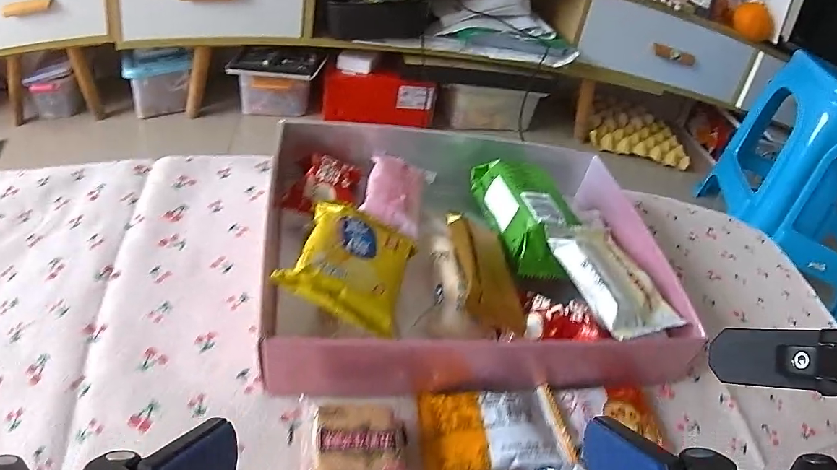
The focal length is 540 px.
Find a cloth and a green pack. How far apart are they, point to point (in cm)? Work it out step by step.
Cloth: at (53, 312), depth ≈ 26.7 cm
Green pack: at (520, 214), depth ≈ 33.6 cm
Difference in the image plane ≈ 28.7 cm
Depth difference = 33.6 - 26.7 = 6.9 cm
Straight-line distance = √(difference in the image plane² + depth difference²) = √(28.7² + 6.9²) = 29.5 cm
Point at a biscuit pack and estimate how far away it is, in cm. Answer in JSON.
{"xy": [355, 444], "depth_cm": 22.8}
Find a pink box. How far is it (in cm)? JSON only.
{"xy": [472, 364], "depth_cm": 25.9}
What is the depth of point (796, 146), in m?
0.779
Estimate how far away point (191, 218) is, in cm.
34.0
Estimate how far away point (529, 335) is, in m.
0.288
